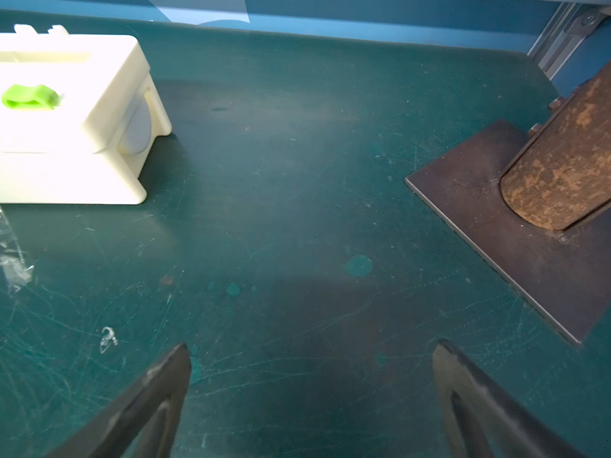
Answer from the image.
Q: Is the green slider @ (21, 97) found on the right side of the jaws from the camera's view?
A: No.
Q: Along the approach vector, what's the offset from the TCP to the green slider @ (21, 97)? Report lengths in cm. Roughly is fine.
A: 9 centimeters.
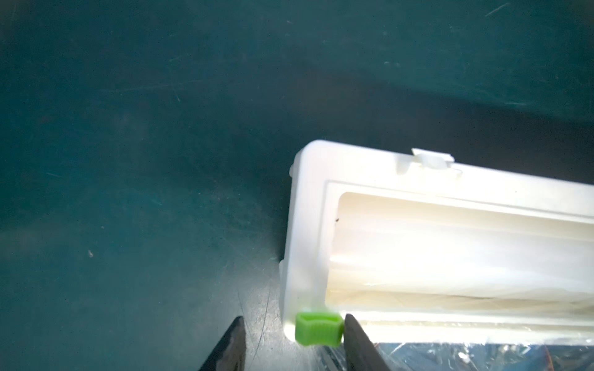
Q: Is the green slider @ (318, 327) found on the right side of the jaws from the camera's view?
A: Yes.
